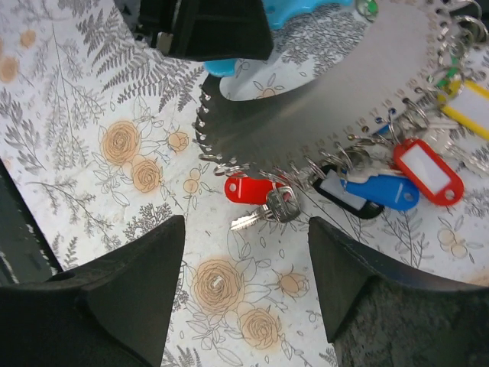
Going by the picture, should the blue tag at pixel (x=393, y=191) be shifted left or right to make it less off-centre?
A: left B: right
A
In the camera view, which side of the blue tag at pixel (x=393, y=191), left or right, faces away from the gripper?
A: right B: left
A
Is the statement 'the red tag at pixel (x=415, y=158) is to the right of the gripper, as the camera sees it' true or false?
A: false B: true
B
